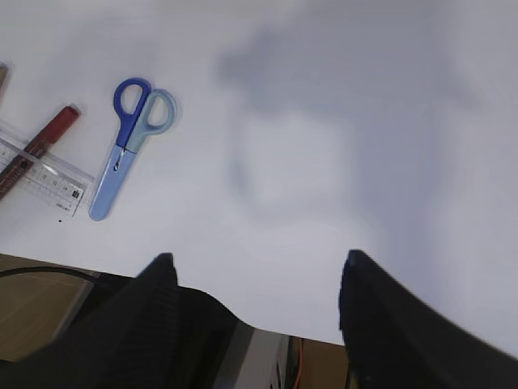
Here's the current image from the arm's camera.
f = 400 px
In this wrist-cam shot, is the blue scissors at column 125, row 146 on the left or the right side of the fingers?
Left
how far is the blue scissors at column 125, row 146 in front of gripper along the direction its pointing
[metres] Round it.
0.21 m
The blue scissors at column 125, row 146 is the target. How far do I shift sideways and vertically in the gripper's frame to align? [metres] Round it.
Left 0.10 m, down 0.04 m
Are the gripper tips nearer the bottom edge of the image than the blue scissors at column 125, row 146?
Yes
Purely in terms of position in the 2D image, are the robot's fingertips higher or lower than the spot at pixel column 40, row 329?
Higher
